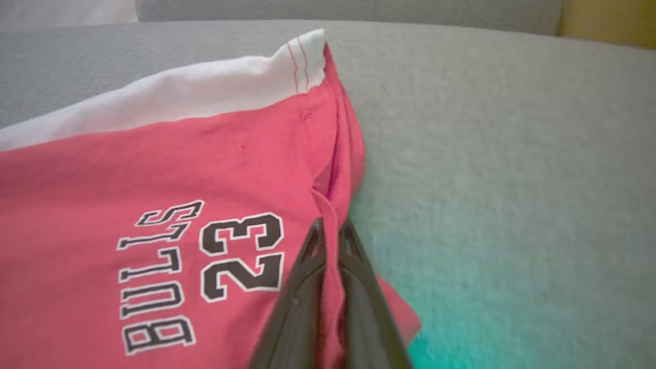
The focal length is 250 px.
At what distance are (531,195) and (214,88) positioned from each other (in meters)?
0.15

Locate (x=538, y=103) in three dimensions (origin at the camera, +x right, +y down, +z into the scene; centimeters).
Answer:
(10.4, -5.0, 12.1)

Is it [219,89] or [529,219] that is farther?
[219,89]

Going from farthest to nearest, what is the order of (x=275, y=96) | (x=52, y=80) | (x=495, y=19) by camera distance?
(x=495, y=19), (x=52, y=80), (x=275, y=96)

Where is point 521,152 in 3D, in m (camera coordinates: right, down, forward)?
(0.087, -0.024, 0.111)

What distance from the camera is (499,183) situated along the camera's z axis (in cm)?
10.6

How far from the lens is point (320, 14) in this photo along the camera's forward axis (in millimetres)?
279

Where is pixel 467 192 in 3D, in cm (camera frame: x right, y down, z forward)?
(5.7, -0.5, 10.4)

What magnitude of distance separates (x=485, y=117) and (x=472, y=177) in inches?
1.37

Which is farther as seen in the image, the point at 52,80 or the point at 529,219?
the point at 52,80

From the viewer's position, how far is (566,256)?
96 millimetres

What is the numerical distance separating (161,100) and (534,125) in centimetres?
18.3

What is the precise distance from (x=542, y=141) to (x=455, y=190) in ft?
0.17

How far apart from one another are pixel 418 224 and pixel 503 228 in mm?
34

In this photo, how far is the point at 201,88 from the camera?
0.411ft

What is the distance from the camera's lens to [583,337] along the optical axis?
0.280 feet

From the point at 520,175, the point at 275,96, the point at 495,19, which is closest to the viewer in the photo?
the point at 520,175

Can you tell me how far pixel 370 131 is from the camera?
122mm

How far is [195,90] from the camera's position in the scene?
0.13 meters

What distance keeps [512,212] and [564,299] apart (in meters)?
0.04

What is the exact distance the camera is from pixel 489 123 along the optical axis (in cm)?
11.7

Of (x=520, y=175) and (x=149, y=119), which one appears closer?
(x=520, y=175)

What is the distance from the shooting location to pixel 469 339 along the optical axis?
8.8 cm
